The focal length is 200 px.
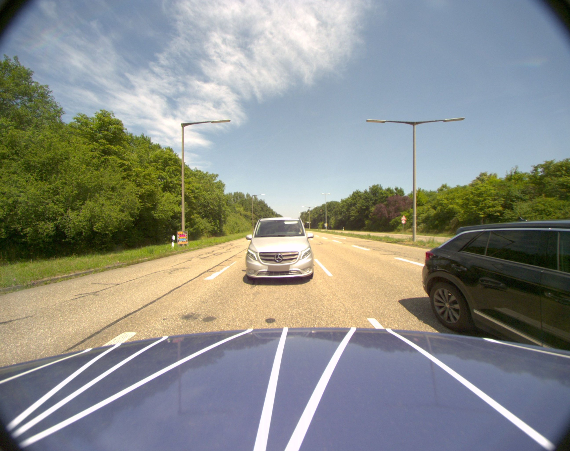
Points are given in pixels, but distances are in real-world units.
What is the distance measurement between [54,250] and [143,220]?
235 inches

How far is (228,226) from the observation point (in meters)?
44.2

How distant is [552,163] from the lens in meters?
21.5

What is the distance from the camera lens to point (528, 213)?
20.4m

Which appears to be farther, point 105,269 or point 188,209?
point 188,209

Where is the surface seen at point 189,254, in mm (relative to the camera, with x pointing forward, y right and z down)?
(12619, -6090, 1675)

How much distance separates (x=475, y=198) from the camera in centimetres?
2822

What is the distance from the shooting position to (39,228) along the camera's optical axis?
835 centimetres

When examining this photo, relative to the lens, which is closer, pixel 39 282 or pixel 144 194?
pixel 39 282

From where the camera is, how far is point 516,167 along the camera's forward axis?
26.7 meters

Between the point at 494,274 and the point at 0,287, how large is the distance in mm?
10417

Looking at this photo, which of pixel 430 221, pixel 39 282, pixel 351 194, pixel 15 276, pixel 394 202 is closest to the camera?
pixel 39 282

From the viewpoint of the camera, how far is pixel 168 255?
11139mm

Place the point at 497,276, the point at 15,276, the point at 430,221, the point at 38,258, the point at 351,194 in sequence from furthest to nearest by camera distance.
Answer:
the point at 351,194 > the point at 430,221 > the point at 38,258 > the point at 15,276 > the point at 497,276

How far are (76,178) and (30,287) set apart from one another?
670 centimetres

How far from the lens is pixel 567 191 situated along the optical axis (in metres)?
19.5

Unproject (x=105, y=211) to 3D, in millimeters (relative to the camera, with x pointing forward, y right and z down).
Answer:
(9893, -8903, -799)

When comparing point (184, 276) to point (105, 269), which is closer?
point (184, 276)

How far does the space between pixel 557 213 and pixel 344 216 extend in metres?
57.4

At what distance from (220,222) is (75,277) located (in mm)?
28358

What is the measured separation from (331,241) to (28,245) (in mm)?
20194

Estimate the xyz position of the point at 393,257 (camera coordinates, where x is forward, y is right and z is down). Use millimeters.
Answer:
(9911, 5325, 1474)

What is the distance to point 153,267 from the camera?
867 cm
